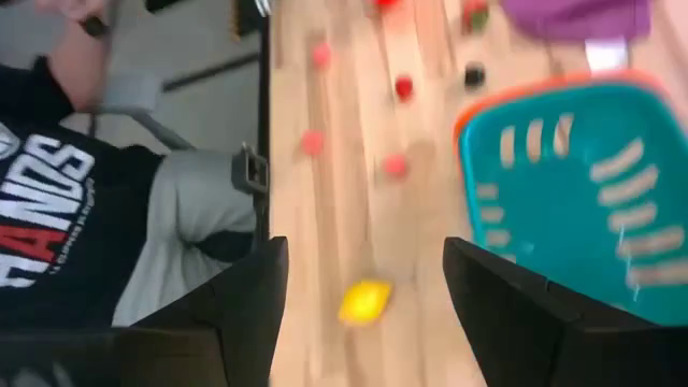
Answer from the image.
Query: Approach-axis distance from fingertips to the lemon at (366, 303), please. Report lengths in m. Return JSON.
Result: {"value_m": 0.209}
